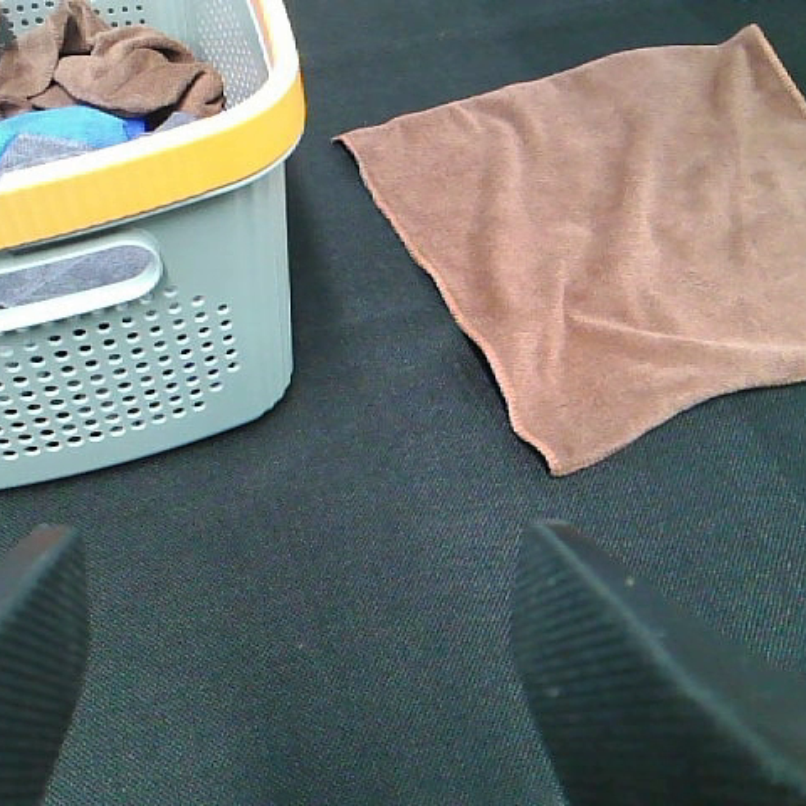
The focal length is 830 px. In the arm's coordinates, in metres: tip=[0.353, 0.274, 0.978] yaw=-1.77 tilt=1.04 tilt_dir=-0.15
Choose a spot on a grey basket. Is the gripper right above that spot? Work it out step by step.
Grey basket: pixel (68, 353)
Spot straight below the gripper: below the image
Error right in the image ≈ -0.106 m
Error up in the image ≈ 0.173 m
Image right, in the arm's axes = (cos(yaw), sin(yaw)) = (cos(-1.77), sin(-1.77)) = (-0.198, -0.980)
Image up, in the arm's axes = (-sin(yaw), cos(yaw)) = (0.980, -0.198)
Move = error right * image right + error up * image up = -0.106 * (-0.198, -0.980) + 0.173 * (0.980, -0.198) = (0.191, 0.070) m
New position = tip + move = (0.353, 0.274) + (0.191, 0.070) = (0.544, 0.344) m
Distance to move = sqrt(0.191^2 + 0.070^2) = 0.203 m
Lined up (within 0.02 m)? 0.203 >= 0.02, so no
